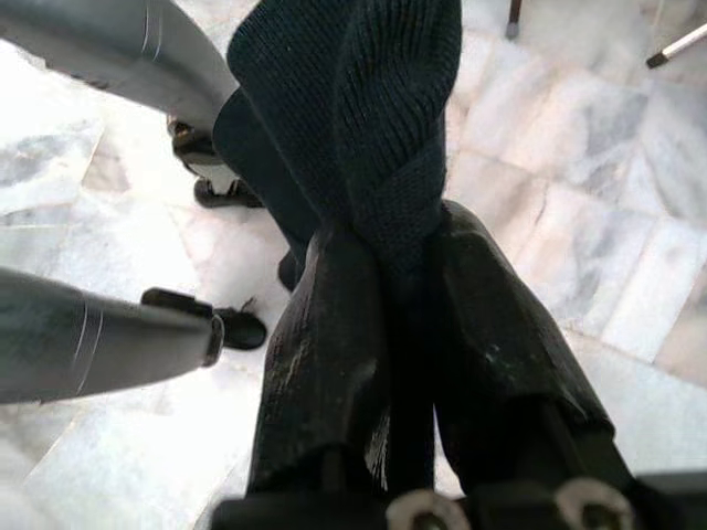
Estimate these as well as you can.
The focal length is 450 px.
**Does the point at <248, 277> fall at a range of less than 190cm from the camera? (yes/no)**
yes

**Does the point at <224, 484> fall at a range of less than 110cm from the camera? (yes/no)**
yes

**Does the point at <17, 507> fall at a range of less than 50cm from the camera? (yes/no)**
no

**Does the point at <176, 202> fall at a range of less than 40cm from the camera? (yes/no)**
no

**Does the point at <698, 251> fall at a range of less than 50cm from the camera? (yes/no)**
no

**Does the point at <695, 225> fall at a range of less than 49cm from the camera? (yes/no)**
no

